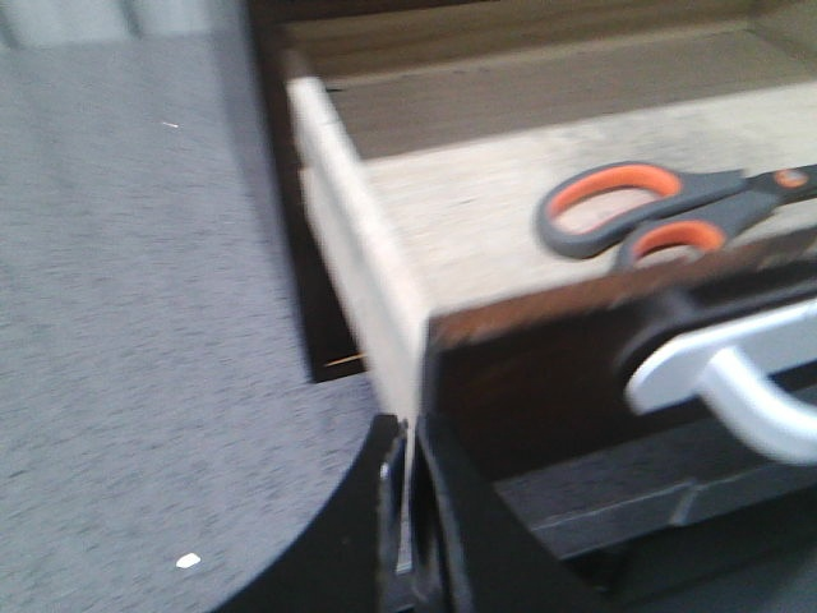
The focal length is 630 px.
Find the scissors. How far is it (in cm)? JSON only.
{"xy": [702, 210], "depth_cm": 26.4}
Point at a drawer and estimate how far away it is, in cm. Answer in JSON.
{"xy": [441, 118], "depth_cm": 32.3}
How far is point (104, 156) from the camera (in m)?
0.51
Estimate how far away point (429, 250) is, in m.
0.26
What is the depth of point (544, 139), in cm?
31.6
